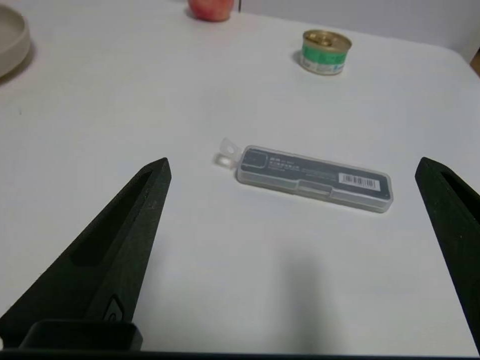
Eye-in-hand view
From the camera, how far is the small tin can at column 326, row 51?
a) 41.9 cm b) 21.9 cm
a
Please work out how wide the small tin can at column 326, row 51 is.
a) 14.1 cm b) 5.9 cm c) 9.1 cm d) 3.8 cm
b
